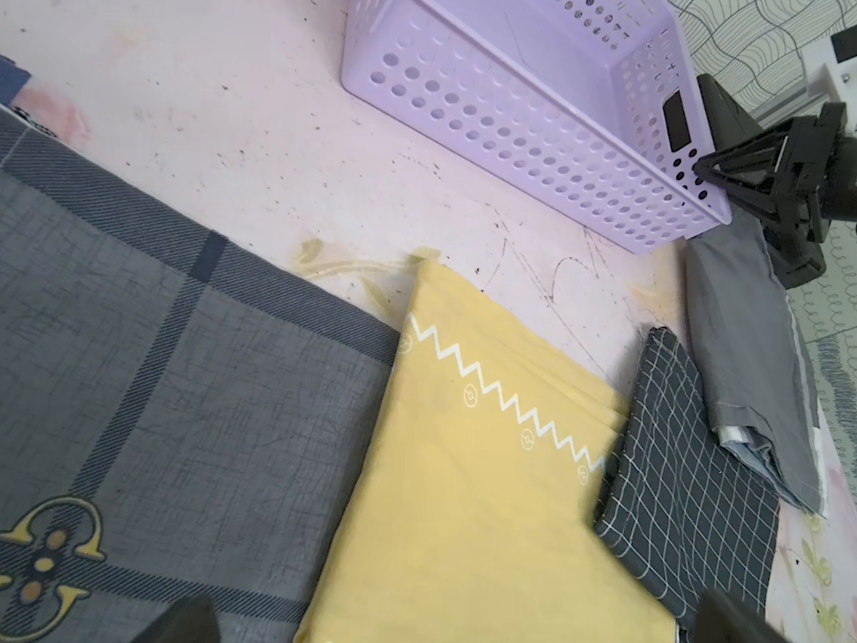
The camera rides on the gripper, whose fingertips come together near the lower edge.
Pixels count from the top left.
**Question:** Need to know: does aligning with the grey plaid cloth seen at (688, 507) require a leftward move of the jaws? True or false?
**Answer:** False.

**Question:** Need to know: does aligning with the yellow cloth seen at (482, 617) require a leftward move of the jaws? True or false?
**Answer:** False.

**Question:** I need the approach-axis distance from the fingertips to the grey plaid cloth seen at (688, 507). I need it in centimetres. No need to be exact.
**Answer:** Something like 23 centimetres.

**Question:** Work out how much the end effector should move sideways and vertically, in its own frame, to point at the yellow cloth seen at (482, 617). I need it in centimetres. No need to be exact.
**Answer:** The alignment correction needed for the yellow cloth seen at (482, 617) in the gripper's frame is 1 centimetre right and 13 centimetres down.

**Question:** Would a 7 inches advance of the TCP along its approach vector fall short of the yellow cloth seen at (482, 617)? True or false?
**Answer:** False.

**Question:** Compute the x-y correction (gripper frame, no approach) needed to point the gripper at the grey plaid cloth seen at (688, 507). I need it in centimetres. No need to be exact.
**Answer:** It's 18 centimetres right and 20 centimetres down in the gripper's frame.

